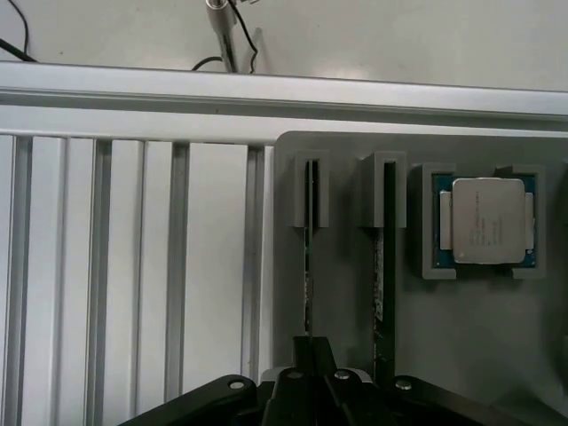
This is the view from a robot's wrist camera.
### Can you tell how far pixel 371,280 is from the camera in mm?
179 mm

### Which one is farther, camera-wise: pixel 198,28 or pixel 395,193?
pixel 198,28

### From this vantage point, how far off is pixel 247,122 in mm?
186 mm

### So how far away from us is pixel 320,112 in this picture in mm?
189 mm

